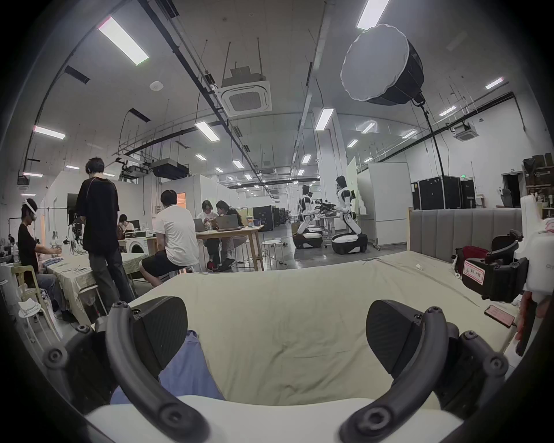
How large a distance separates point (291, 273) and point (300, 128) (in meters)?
6.084

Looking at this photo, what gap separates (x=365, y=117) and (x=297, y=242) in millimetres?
6562

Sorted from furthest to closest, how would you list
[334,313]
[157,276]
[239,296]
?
1. [157,276]
2. [239,296]
3. [334,313]

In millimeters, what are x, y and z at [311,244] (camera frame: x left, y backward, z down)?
(-808, -3823, 538)

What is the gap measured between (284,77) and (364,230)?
4.895 metres

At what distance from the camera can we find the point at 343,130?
20.875 feet

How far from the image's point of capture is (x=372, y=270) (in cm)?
91.7

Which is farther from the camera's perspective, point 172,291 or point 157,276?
point 157,276

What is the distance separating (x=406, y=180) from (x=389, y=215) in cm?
88.4

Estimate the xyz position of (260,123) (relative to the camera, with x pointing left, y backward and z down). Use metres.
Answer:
(0.730, -6.315, -4.323)

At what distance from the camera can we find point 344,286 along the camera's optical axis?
0.782m

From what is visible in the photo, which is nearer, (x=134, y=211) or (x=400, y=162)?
(x=400, y=162)

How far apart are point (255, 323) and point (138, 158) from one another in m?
8.207

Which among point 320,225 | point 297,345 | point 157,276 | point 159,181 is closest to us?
point 297,345

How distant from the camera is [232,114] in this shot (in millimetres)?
3092

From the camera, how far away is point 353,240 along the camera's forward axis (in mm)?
2883

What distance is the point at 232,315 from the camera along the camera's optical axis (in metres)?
0.618

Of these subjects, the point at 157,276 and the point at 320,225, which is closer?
the point at 157,276

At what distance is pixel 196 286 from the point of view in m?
0.928

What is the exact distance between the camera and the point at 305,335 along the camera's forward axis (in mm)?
462

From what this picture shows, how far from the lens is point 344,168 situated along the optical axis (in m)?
5.730

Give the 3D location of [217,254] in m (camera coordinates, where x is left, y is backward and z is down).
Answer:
(1.045, -2.693, 0.563)

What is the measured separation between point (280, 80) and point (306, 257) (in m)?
5.095
